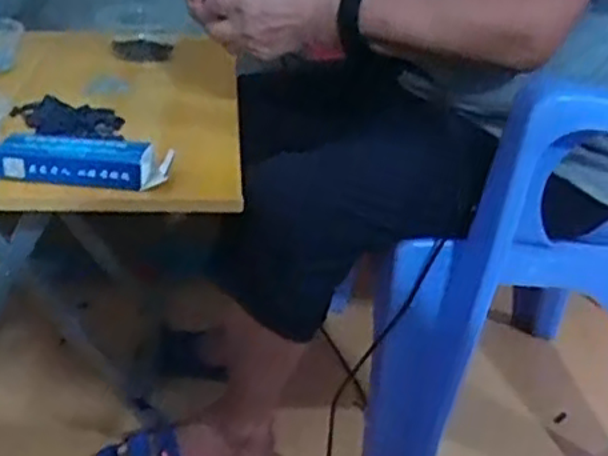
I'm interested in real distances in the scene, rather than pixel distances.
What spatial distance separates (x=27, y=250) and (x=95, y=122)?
210mm

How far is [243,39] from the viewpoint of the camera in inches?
28.08

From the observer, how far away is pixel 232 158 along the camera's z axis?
32.31 inches

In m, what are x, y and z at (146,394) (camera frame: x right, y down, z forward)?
(-0.246, 0.259, 1.153)

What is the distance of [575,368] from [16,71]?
917mm

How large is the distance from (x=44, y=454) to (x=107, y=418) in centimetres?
12.1

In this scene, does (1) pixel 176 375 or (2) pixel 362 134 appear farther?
(1) pixel 176 375

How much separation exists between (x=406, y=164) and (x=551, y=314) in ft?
1.75

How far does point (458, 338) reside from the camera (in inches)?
33.66

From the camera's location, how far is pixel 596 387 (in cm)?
109.6

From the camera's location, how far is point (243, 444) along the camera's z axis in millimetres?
1010

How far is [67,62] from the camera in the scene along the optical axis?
3.248ft

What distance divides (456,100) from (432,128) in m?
0.06

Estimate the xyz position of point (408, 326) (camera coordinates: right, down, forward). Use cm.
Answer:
(11.8, 11.1, 84.8)

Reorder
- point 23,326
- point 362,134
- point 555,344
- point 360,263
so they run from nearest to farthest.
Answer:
point 362,134, point 360,263, point 23,326, point 555,344

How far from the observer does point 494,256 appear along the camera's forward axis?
0.78m

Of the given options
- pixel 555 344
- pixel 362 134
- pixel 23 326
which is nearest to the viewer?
pixel 362 134

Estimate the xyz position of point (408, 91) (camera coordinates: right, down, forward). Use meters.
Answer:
(0.100, -0.130, 0.715)

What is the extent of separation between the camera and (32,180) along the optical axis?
2.323ft

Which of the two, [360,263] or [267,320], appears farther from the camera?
[267,320]

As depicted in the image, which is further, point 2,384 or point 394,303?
point 2,384

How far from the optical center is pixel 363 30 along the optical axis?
0.68 meters

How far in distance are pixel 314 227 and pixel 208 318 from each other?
11.45 inches
